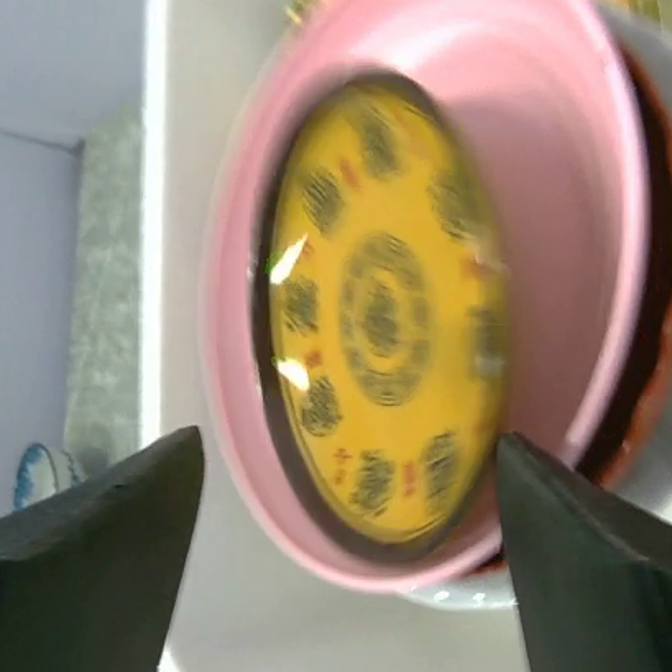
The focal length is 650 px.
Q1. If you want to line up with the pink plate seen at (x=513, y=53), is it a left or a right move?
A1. Right.

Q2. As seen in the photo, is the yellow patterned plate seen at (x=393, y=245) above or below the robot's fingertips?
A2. Above.

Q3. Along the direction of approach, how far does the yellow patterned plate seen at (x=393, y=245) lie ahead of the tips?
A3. 8.8 centimetres.

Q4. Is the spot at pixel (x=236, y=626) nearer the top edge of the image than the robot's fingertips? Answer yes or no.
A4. No.

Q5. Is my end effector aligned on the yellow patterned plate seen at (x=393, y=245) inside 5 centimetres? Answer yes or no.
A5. Yes.

